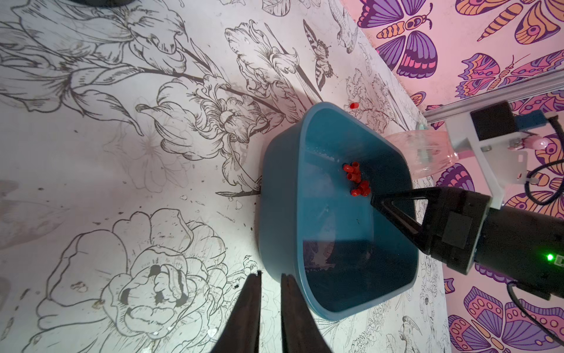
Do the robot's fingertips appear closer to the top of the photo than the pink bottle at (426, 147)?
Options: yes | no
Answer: no
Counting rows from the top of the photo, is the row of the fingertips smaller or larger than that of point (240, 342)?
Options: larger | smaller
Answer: smaller
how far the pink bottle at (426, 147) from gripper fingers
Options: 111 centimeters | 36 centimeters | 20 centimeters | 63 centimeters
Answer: 36 centimeters
